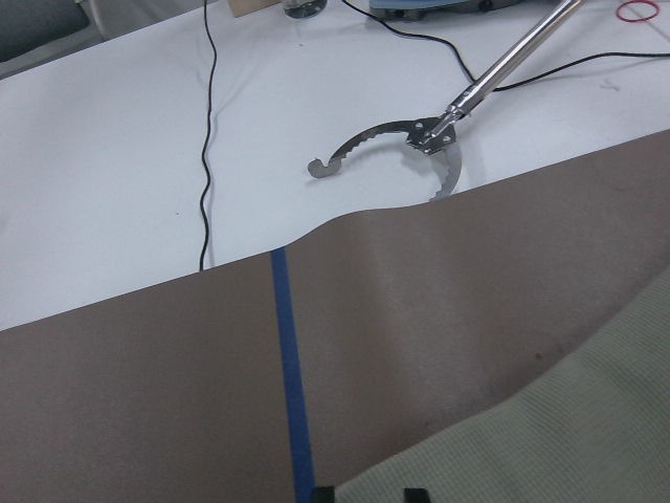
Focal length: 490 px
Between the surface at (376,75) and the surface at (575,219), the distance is 385 mm.
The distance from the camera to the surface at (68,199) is 593 mm.
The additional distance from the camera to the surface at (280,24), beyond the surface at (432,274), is 459 mm.
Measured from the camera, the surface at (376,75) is 592 mm away.
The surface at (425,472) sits 189 mm from the camera.
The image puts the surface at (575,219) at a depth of 272 mm.
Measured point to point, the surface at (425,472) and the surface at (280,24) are 704 mm apart.
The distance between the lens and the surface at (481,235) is 281 mm.
